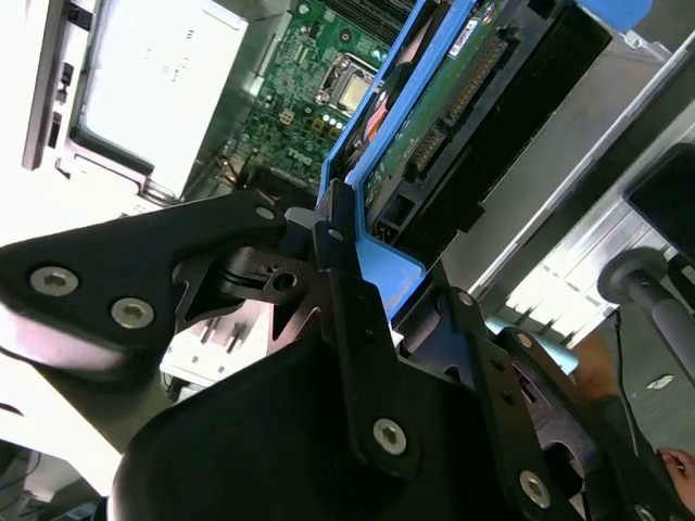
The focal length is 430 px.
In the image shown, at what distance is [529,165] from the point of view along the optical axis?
38.7cm

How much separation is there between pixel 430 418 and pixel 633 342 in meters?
1.947

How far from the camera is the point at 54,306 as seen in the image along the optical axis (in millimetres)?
64

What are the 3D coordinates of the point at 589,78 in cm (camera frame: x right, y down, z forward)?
(21.0, -15.4, 36.8)

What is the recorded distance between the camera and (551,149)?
36.6 cm

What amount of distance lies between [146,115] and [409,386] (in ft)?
0.901

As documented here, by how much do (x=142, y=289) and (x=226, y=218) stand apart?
0.103 ft

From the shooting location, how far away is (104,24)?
0.256 meters

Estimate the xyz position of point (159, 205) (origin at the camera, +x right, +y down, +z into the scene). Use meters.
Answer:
(-0.134, -0.037, 0.307)

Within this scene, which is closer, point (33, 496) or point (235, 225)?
point (235, 225)

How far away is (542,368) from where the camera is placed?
11.3 centimetres

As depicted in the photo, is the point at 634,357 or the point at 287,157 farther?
the point at 634,357

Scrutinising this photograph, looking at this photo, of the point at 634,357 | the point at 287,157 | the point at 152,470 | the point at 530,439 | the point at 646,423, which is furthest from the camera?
the point at 646,423

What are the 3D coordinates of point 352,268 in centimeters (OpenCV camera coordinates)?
(0.2, 0.3, 10.9)

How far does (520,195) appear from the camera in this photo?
363mm

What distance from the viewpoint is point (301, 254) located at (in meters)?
0.113

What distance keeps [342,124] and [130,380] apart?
0.388 metres

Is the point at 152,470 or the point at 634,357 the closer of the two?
the point at 152,470

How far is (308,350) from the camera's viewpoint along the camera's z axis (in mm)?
85

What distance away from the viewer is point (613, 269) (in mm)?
526

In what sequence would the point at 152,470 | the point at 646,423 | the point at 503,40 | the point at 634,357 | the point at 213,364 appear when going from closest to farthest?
1. the point at 152,470
2. the point at 503,40
3. the point at 213,364
4. the point at 634,357
5. the point at 646,423

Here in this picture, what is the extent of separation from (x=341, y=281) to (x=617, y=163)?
26.9cm

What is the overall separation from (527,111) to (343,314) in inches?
3.16
